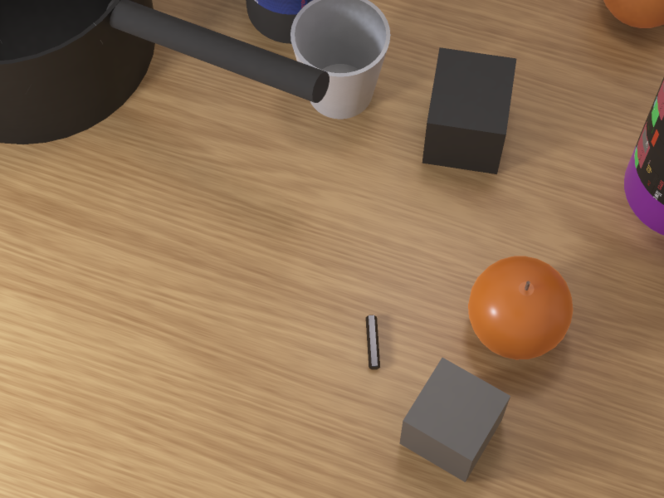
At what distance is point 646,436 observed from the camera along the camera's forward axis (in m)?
0.916

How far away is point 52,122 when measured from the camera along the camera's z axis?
994mm

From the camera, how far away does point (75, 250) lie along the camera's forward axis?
3.210 feet

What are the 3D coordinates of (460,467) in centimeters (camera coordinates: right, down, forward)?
(8.5, 14.5, 88.2)

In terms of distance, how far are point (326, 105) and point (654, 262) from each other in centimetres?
27.0

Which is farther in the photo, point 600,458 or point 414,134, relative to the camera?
point 414,134

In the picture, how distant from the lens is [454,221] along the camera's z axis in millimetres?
987

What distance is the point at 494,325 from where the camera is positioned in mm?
895

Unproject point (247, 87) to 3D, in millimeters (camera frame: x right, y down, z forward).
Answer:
(-66, -126, 1037)

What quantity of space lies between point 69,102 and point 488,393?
37.4cm

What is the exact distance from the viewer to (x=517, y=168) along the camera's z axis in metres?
1.005

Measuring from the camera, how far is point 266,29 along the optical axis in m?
1.047

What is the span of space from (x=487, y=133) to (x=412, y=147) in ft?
0.262

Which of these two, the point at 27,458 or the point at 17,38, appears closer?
the point at 27,458

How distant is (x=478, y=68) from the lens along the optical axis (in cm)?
97.3

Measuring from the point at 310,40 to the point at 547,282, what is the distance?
265mm

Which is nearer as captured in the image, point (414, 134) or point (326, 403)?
point (326, 403)

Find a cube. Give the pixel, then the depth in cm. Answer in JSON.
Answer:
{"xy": [453, 419], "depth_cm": 86.8}
